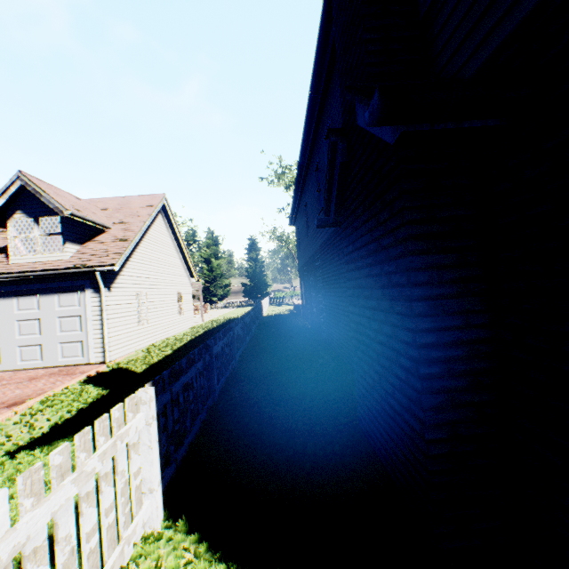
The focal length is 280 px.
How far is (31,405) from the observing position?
6566mm

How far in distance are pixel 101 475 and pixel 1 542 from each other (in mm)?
807

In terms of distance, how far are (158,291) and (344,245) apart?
1309cm

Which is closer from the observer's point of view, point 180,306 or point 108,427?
point 108,427

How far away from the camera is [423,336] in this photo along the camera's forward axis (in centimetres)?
213

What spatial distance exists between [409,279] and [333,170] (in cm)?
230

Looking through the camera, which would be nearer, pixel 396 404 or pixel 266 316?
pixel 396 404

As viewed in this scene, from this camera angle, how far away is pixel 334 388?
17.7 feet

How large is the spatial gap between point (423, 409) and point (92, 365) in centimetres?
1147

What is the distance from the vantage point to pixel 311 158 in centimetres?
1037

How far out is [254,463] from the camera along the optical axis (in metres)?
3.39

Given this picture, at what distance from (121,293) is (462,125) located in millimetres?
12206

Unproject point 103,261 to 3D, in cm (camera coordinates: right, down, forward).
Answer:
(-655, -82, 1030)

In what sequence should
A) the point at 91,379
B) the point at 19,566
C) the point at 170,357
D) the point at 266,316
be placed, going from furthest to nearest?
the point at 266,316, the point at 170,357, the point at 91,379, the point at 19,566

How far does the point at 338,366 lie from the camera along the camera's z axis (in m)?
7.02

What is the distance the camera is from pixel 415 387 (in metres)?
2.21

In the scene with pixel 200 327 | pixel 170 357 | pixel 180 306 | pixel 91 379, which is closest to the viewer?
pixel 91 379

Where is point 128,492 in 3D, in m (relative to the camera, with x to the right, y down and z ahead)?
(-1.30, 1.74, 2.37)

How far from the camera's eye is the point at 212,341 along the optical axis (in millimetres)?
5320

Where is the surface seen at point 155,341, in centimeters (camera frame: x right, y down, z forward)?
(-634, 281, 1395)

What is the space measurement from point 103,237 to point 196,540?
1224cm

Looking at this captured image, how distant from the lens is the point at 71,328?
34.0ft

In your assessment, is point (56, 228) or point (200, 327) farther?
point (200, 327)
